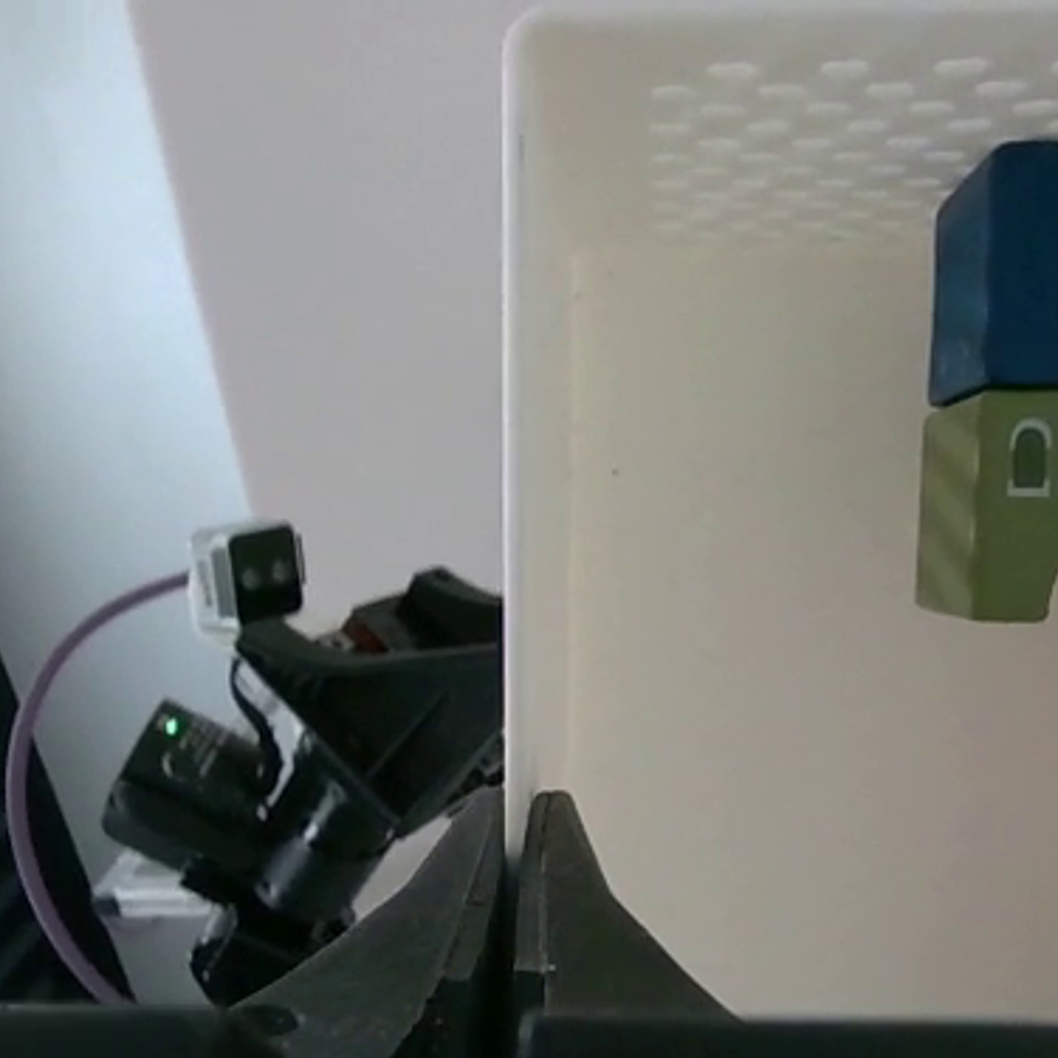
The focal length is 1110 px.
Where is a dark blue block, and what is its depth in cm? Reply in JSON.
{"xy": [1002, 224], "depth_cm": 16.2}
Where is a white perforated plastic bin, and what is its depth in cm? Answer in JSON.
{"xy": [870, 805], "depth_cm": 21.7}
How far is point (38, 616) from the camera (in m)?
2.13
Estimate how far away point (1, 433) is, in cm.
197.5
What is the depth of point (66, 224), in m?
1.79
